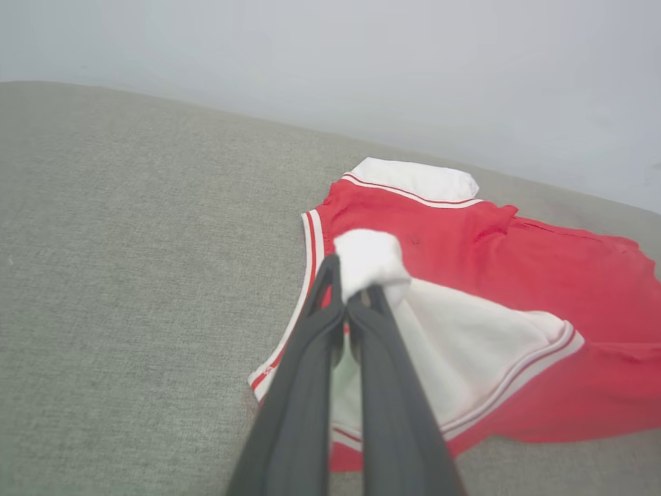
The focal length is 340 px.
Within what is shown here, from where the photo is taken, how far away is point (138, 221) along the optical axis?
0.276 meters

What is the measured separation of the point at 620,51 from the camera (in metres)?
0.490

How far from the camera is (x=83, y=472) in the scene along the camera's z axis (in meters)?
0.173

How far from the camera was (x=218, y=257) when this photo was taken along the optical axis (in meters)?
0.265

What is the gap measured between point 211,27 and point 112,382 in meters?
0.518

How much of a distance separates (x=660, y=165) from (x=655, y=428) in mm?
686

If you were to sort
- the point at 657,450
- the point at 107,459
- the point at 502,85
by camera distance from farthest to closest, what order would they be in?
the point at 502,85, the point at 657,450, the point at 107,459

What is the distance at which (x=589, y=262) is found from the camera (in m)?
0.352

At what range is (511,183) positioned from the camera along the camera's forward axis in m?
0.454

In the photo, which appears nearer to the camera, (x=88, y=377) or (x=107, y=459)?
(x=107, y=459)

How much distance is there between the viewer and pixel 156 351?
21.3 cm

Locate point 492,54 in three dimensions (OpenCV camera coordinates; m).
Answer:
(0.262, -0.315, 0.510)

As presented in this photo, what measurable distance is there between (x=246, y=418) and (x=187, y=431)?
30mm

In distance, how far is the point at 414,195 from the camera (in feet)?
1.164

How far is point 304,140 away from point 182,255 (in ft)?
0.720

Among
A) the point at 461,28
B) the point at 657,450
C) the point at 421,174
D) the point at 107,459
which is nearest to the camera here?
the point at 107,459

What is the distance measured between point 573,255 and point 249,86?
1.789 feet

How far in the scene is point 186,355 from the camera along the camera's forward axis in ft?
0.704

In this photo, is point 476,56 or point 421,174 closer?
point 421,174

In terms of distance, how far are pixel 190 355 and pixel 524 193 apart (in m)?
0.439

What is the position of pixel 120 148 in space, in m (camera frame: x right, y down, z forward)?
(-0.199, -0.095, 0.333)

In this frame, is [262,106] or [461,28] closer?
[461,28]

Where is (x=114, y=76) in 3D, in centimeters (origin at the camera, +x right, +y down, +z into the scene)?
(-35.9, -28.6, 57.5)
